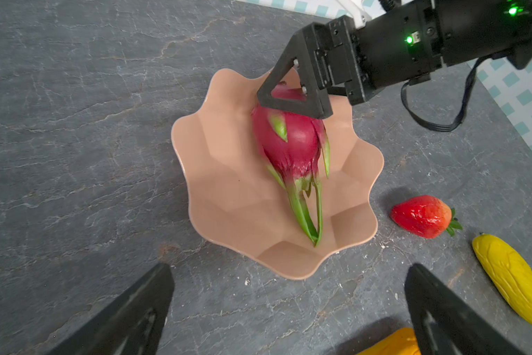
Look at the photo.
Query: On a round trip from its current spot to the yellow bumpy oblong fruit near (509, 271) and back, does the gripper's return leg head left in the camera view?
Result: Yes.
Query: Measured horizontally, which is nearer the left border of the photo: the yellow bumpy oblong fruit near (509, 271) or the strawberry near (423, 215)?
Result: The strawberry.
